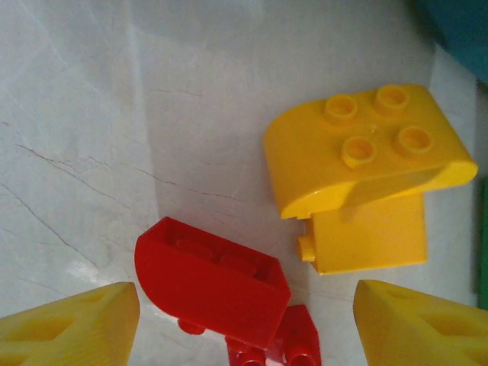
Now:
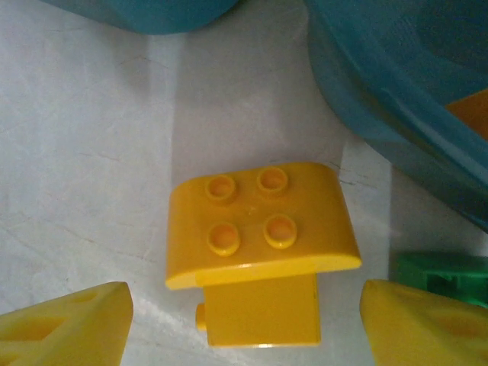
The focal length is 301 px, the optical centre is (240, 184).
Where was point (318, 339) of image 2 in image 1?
[425, 258]
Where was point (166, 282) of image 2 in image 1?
[288, 206]
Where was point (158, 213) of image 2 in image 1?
[246, 150]
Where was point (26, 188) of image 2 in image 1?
[96, 131]
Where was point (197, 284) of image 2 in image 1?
[314, 208]
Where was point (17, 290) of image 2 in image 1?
[93, 242]
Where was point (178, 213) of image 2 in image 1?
[289, 138]
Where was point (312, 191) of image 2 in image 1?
[428, 108]
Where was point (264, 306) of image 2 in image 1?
[375, 229]
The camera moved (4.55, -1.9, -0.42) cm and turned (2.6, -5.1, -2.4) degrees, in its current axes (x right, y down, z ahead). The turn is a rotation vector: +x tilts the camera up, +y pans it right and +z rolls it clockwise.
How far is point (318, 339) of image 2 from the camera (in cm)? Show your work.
Match in image 1: (425, 258)
Lens distortion: small
With the camera's turn undone = (425, 258) rotated by (-2.6, 5.1, 2.4) degrees = (463, 287)
Disparity in x = 463 - 318 = 145 px
Pixels from centre = 463 - 240 = 223 px
Depth = (focal length · move right - pixels from centre · move ahead) / disparity = (301 · 4.55 - 223 · (-0.42)) / 145 = (1369.55 - (-93.66)) / 145 = 1463.21 / 145 = 10.1 cm
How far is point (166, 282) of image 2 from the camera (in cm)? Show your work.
Match in image 1: (288, 206)
Lens distortion: small
With the camera's turn undone = (288, 206) rotated by (-2.6, 5.1, 2.4) degrees = (315, 223)
Disparity in x = 315 - 166 = 149 px
Pixels from centre = 315 - 240 = 75 px
Depth = (focal length · move right - pixels from centre · move ahead) / disparity = (301 · 4.55 - 75 · (-0.42)) / 149 = (1369.55 - (-31.5)) / 149 = 1401.05 / 149 = 9.4 cm
